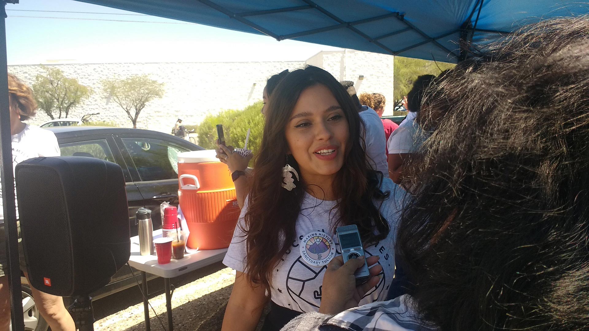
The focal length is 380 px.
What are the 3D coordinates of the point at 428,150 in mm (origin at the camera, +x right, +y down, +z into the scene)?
(248, -27, 699)

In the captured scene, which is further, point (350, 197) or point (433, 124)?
point (350, 197)

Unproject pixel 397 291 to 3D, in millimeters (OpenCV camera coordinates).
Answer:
(404, 494, 1486)

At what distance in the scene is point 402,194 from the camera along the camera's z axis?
157 centimetres

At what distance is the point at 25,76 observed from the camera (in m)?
32.9

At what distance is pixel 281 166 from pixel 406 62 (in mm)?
35690

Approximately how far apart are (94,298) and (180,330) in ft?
2.75

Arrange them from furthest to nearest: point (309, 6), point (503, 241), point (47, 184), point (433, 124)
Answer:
point (309, 6), point (47, 184), point (433, 124), point (503, 241)

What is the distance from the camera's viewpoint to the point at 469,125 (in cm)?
59

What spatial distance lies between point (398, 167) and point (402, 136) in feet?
0.87

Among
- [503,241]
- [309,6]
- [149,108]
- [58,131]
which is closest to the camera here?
[503,241]

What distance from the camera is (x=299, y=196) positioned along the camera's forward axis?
1.60 metres

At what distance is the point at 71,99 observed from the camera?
32281mm

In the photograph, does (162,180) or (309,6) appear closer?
(309,6)

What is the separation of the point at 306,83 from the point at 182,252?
1311mm

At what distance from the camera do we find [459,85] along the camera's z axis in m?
0.67

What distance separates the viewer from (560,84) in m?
0.52

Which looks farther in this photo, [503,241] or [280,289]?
[280,289]

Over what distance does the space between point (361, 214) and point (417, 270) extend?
2.73 feet

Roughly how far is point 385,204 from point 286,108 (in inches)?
22.9

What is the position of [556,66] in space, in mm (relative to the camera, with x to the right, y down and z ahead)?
(368, -139, 534)

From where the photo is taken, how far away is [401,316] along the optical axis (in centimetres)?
68

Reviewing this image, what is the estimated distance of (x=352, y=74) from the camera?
2927cm
